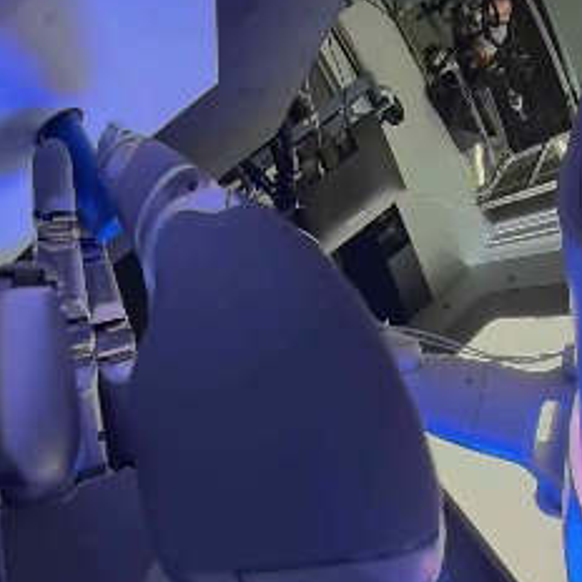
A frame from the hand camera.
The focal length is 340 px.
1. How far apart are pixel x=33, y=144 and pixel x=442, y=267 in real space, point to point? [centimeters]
362.2 cm
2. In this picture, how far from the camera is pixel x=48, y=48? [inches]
2.8 in
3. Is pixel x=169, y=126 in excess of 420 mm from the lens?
no
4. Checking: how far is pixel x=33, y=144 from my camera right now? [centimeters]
10.1 cm
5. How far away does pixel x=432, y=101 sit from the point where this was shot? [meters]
2.944 m
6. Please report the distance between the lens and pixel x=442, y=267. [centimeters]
333.6 cm
